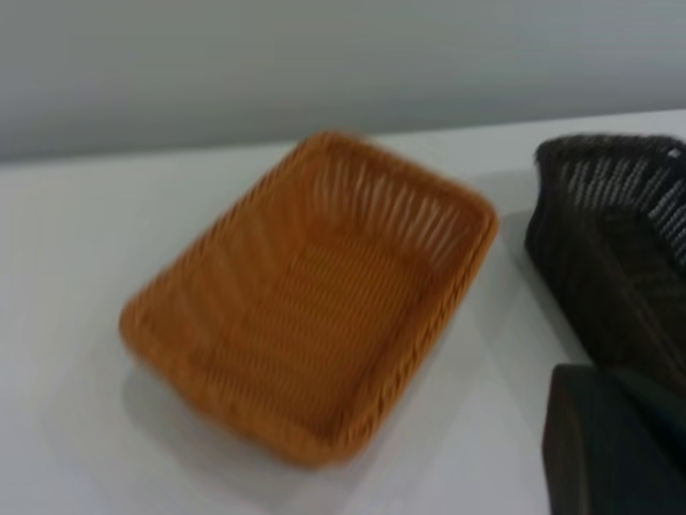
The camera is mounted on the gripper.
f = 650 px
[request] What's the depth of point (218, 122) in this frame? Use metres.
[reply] 0.825 metres
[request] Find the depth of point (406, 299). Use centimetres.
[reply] 61.0 centimetres
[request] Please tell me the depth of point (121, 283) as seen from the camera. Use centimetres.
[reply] 60.2 centimetres
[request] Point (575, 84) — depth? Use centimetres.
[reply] 92.2 centimetres
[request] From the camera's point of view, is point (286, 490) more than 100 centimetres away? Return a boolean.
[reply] false
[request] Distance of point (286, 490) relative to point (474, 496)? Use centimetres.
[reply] 14.3 centimetres
